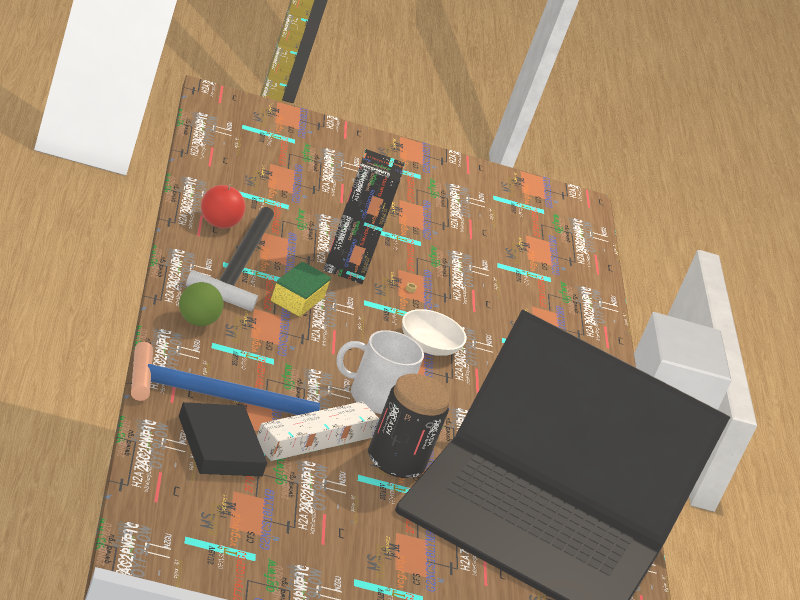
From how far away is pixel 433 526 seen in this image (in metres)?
3.135

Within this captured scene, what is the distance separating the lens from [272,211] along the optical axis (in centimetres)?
369.2

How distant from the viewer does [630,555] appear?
10.574 feet

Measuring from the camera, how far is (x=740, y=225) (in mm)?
5958

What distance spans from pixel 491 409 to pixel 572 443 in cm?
13.1

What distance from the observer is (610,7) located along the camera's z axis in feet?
22.717

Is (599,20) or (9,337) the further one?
(599,20)

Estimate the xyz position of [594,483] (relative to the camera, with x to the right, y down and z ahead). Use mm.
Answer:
(286, 270, 3296)

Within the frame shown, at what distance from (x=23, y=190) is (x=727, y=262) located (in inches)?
73.01

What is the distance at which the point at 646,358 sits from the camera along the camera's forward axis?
459.5 centimetres

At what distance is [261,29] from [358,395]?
2843 millimetres

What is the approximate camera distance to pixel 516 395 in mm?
3330

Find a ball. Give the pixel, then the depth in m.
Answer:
(201, 304), 3.343 m

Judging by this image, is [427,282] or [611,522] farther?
[427,282]

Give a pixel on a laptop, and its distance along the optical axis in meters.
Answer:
(566, 466), 3.305 meters

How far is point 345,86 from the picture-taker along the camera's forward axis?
5.909 m

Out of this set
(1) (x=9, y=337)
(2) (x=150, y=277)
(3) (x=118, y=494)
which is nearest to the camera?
(3) (x=118, y=494)

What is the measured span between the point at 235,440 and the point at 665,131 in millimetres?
3384

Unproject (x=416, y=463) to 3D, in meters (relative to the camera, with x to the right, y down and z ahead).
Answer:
(0.024, 0.234, 3.211)
